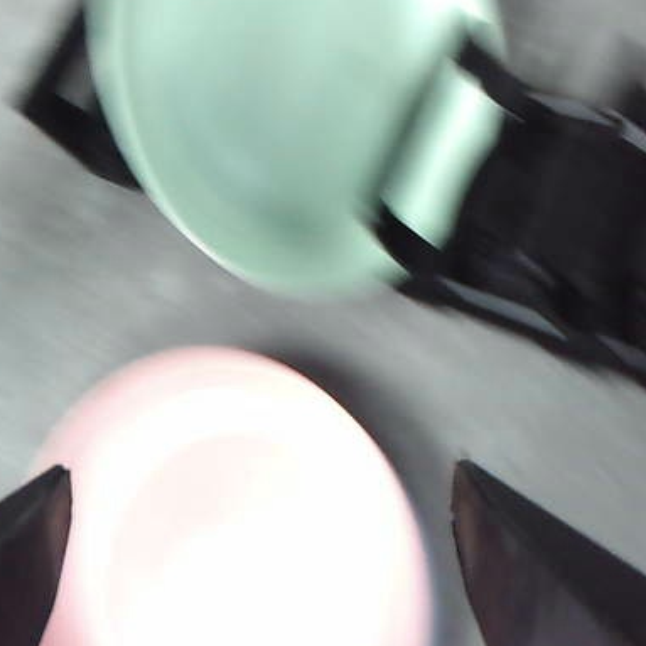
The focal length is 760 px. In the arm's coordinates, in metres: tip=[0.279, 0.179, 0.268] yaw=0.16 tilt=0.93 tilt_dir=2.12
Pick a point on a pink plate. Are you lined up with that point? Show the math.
Pink plate: at (245, 537)
Going straight down, the gripper lands at: (513, 612)
Gap right in the image: about -0.119 m
Gap up in the image: about 0.035 m
Image right, in the arm's axes = (cos(yaw), sin(yaw)) = (cos(0.16), sin(0.16)) = (0.987, 0.159)
Image up, in the arm's axes = (-sin(yaw), cos(yaw)) = (-0.159, 0.987)
Move = gap right * image right + gap up * image up = -0.119 * (0.987, 0.159) + 0.035 * (-0.159, 0.987) = (-0.123, 0.016) m
Target = tip + move = (0.279, 0.179) + (-0.123, 0.016) = (0.156, 0.195) m
Distance to move = sqrt((-0.123)^2 + 0.016^2) = 0.124 m
Lined up (within 0.02 m)? 0.124 >= 0.02, so no
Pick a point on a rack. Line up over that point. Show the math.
Rack: at (616, 258)
Going straight down, the gripper lands at: (513, 612)
Gap right in the image: about 0.065 m
Gap up in the image: about 0.133 m
Image right, in the arm's axes = (cos(yaw), sin(yaw)) = (cos(0.16), sin(0.16)) = (0.987, 0.159)
Image up, in the arm's axes = (-sin(yaw), cos(yaw)) = (-0.159, 0.987)
Move = gap right * image right + gap up * image up = 0.065 * (0.987, 0.159) + 0.133 * (-0.159, 0.987) = (0.043, 0.142) m
Target = tip + move = (0.279, 0.179) + (0.043, 0.142) = (0.322, 0.321) m
Distance to move = sqrt(0.043^2 + 0.142^2) = 0.148 m
Lined up before the move (within 0.02 m)? 0.148 >= 0.02, so no
